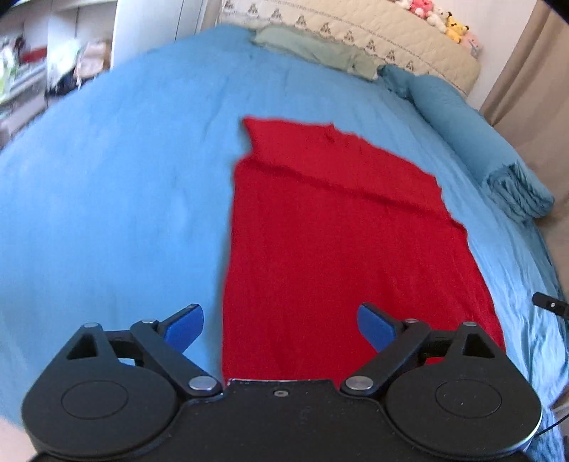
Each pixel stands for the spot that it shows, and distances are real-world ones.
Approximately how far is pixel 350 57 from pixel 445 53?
0.853m

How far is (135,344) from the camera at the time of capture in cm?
7.9

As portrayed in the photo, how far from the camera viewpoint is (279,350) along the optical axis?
213mm

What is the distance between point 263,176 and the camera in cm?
35.1

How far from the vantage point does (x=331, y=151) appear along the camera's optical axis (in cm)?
45.9

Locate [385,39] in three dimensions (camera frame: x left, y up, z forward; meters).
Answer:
(-0.653, 1.294, 1.169)

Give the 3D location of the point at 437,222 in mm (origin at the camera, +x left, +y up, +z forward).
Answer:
(-295, 43, 432)

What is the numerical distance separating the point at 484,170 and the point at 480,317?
23.09 inches

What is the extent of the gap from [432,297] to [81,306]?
0.406 m

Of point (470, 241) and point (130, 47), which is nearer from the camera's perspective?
point (470, 241)

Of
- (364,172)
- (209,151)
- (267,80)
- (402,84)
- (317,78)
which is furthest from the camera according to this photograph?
(402,84)

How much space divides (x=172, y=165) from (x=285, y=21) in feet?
4.908

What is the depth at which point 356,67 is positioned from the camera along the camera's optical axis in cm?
105.8

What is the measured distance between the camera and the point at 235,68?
2.129ft

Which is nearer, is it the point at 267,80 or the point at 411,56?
the point at 267,80

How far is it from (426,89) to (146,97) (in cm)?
121.8

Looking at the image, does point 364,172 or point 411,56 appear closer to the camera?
point 364,172

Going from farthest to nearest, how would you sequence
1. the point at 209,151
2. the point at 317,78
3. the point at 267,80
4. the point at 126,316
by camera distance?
the point at 317,78 > the point at 267,80 > the point at 209,151 > the point at 126,316

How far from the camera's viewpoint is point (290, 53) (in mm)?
983

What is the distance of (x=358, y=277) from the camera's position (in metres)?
0.293

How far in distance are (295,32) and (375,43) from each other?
1.891ft

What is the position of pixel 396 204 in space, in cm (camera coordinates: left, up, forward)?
(-19.9, 7.1, 41.9)

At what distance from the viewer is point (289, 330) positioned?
0.745 ft
